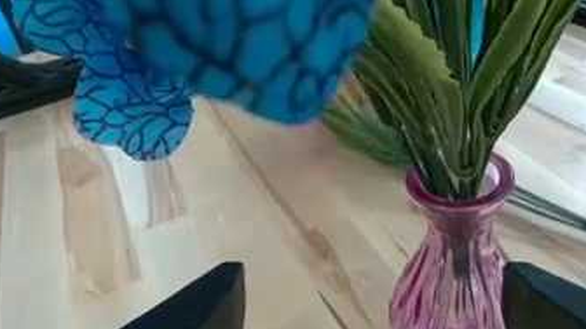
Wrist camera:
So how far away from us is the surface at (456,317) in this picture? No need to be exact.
8 inches
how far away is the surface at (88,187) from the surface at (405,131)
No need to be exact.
14 inches
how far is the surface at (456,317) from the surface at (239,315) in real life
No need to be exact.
5 inches
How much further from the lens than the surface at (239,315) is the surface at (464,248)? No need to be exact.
4 inches
